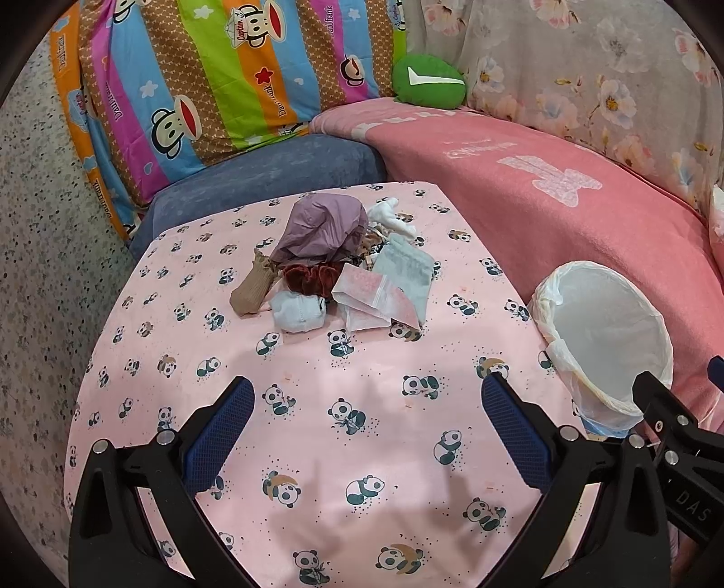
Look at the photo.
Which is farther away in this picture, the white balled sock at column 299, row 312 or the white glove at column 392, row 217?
the white glove
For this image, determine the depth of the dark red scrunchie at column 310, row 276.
27.4 cm
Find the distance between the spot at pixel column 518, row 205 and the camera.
45.3 cm
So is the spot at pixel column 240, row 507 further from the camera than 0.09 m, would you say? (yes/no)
yes
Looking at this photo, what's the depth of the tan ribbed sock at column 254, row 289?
31.9 cm
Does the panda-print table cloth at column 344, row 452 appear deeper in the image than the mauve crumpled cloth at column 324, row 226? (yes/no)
no
